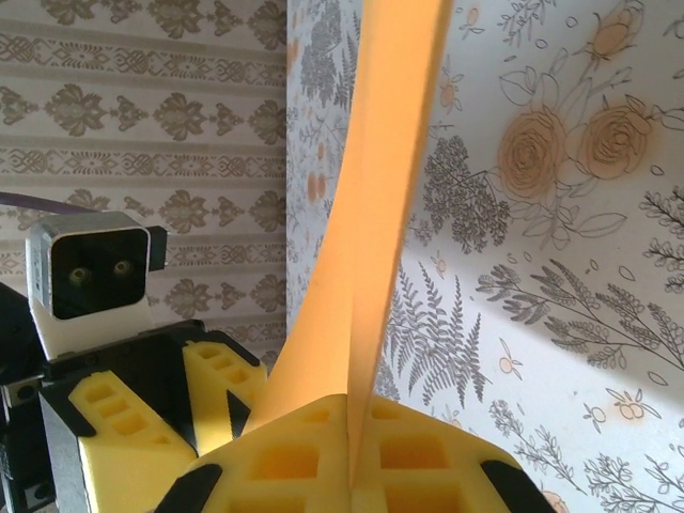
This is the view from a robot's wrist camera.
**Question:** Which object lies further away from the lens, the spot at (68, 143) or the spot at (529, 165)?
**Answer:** spot at (68, 143)

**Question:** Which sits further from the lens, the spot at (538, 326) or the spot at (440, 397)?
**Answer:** spot at (440, 397)

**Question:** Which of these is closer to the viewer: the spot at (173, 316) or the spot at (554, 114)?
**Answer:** spot at (554, 114)

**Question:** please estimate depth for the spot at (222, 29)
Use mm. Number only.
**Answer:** 612

